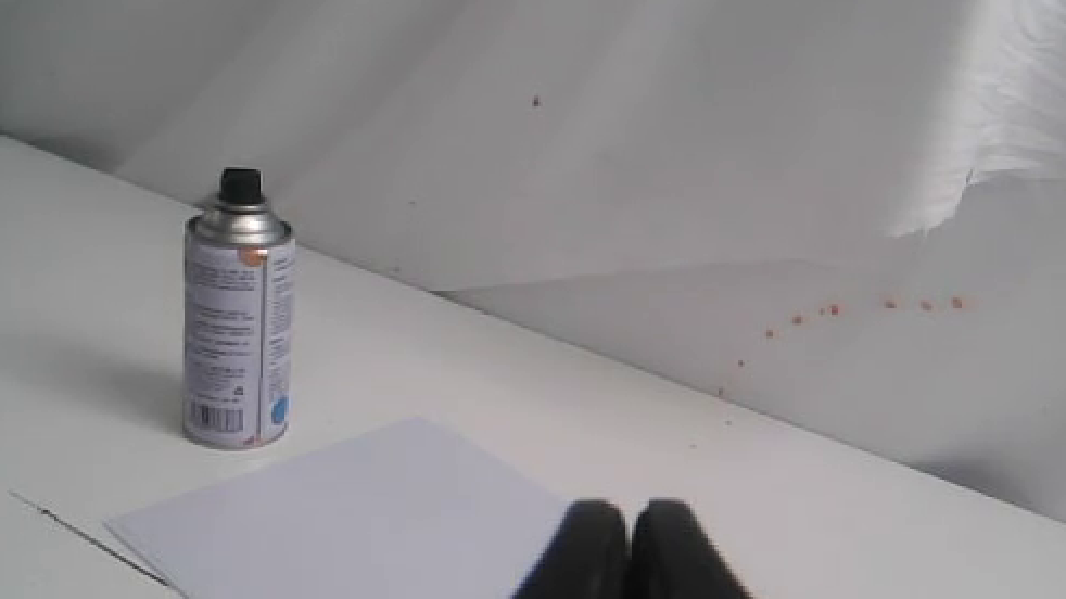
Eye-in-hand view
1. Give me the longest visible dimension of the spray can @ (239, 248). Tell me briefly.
close to 16.3 cm
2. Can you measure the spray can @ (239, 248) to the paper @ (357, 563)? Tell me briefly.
Straight line: 18.0 cm.
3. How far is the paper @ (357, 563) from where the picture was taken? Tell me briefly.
That's 55.0 cm.
